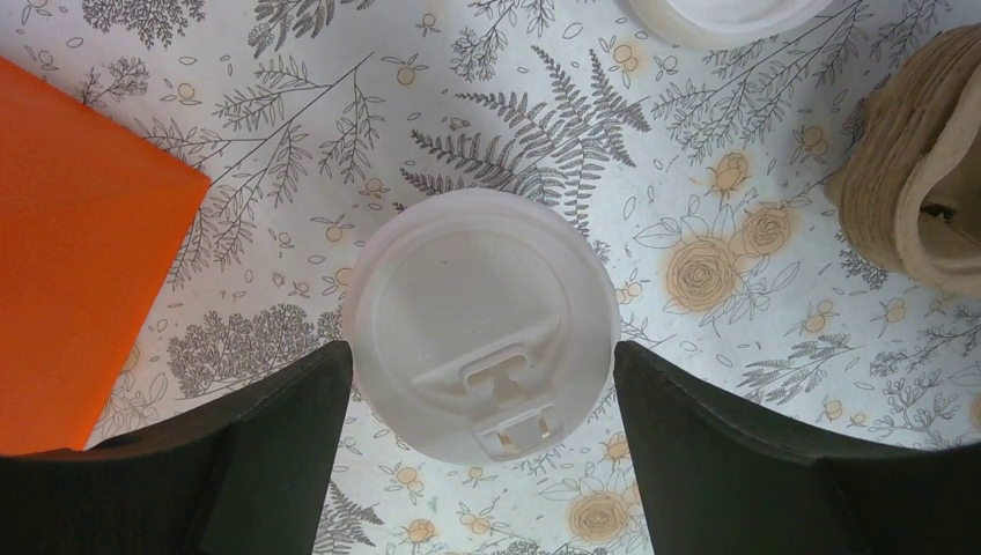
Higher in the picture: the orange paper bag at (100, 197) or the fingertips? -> The orange paper bag at (100, 197).
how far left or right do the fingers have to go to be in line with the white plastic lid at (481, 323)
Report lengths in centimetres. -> Left: 0.1cm.
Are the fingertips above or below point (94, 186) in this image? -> Below.
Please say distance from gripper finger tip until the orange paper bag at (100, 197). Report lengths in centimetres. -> 15.3cm.
